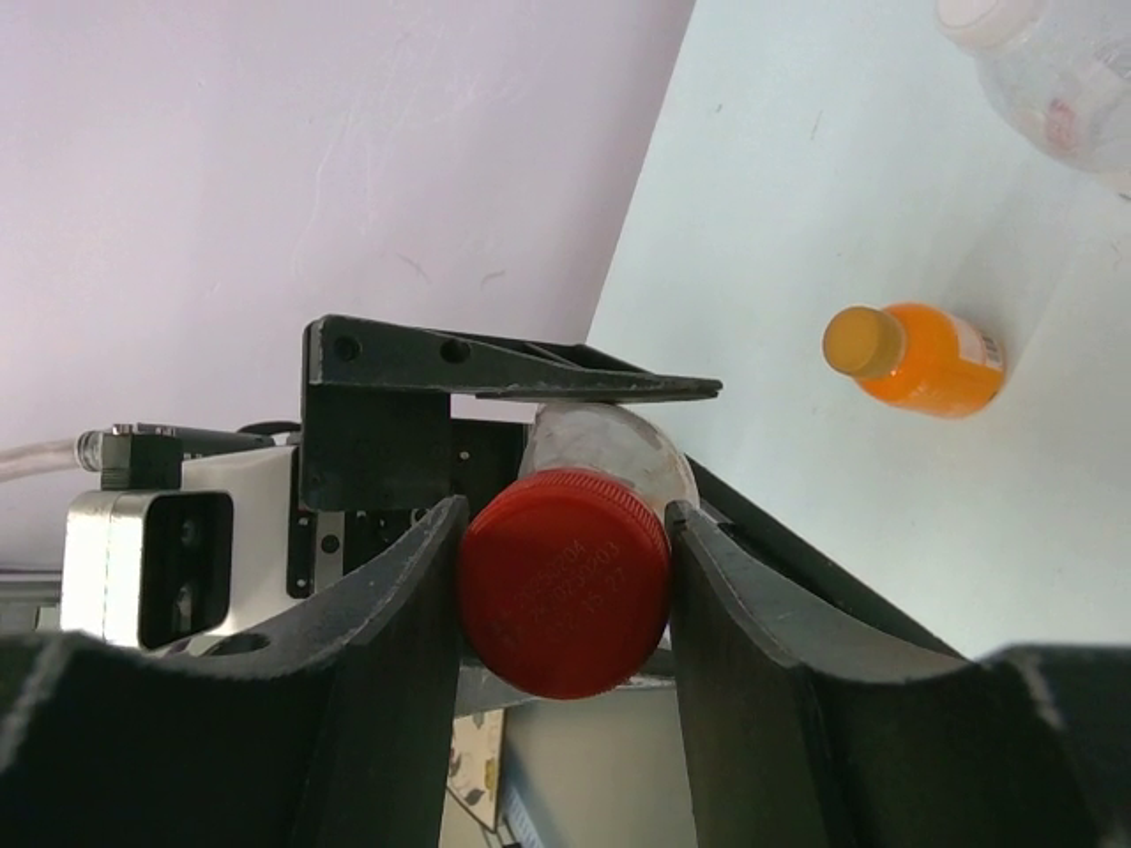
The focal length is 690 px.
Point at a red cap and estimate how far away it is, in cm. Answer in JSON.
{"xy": [562, 560], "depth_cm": 12.0}
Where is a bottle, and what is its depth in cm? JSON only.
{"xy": [916, 357], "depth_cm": 39.0}
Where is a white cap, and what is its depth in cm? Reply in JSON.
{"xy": [979, 25], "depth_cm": 24.2}
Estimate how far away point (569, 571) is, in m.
0.119
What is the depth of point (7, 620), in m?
0.690
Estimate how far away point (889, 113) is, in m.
0.525
